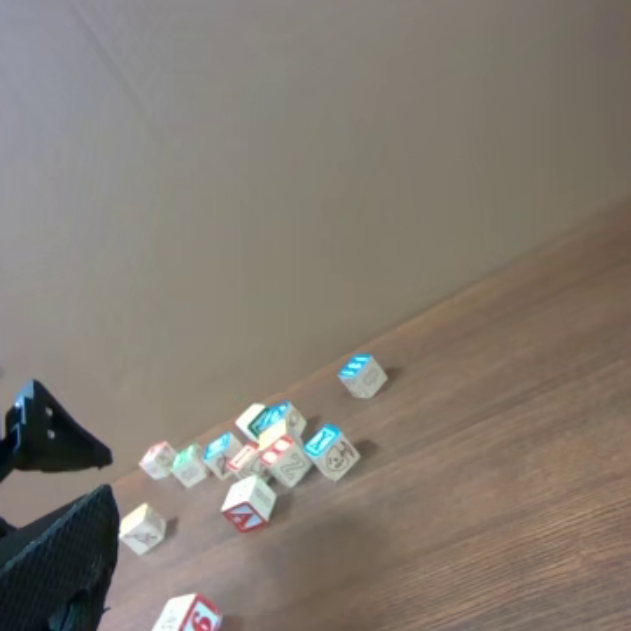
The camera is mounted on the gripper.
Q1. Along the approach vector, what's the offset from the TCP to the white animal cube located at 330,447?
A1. 11.9 inches

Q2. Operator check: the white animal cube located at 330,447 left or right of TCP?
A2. Left

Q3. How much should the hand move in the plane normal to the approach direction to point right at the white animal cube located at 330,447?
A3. Left 2.0 inches, then down 8.6 inches

